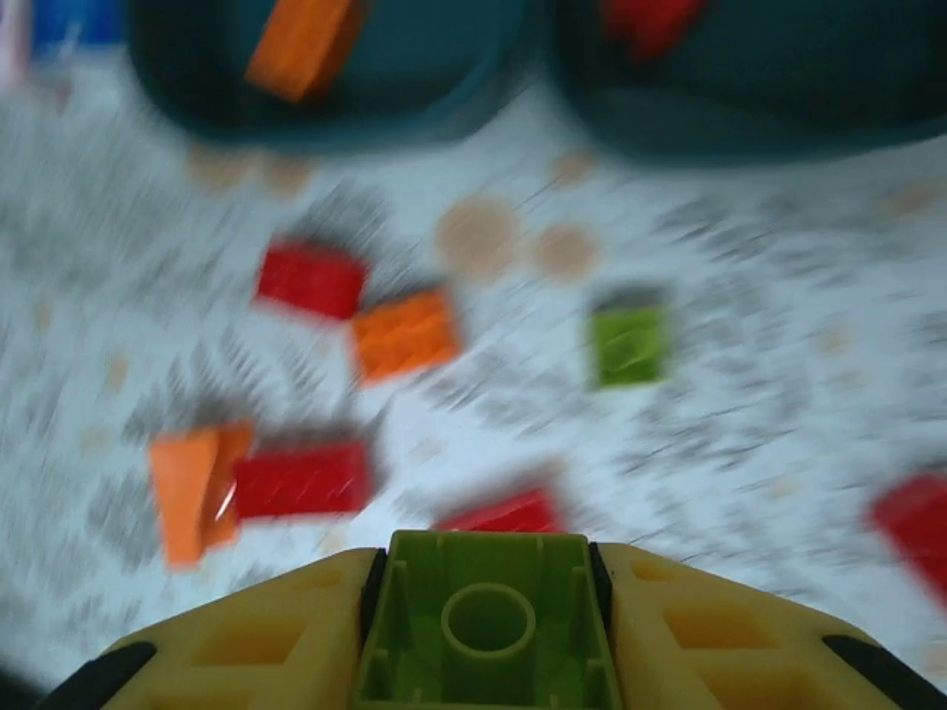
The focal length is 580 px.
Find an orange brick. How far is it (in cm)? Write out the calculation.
Position in the image: (311, 36)
Endpoints: (266, 24), (346, 58)
Span in pixels = √((346 - 266)² + (58 - 24)²) = 87 px
Real span ≈ 3.8 cm
Distance = focal length × real span / span in pixels = 580 × 3.8 / 87 = 25.3 cm
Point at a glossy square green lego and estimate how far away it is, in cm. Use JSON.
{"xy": [489, 621], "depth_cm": 8.5}
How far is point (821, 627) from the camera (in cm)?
6.4
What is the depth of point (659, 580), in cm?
7.7
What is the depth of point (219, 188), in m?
0.298
